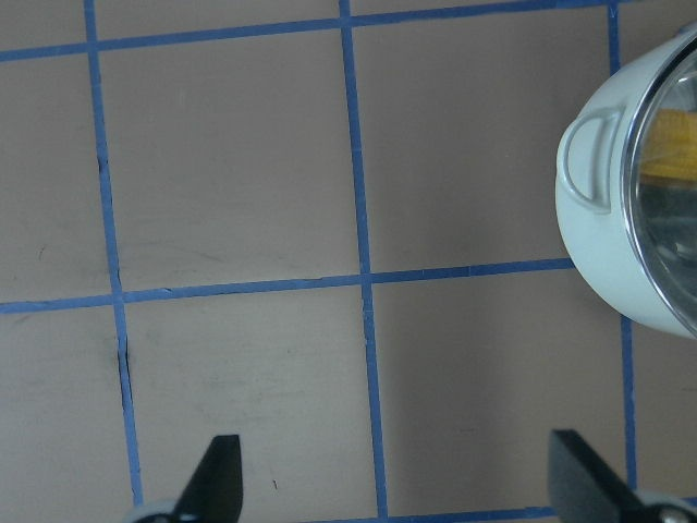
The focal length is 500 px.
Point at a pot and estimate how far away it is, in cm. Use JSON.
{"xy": [595, 219], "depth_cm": 36.6}
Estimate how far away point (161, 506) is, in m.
0.490
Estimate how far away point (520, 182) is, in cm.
46.5
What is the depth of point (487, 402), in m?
0.478
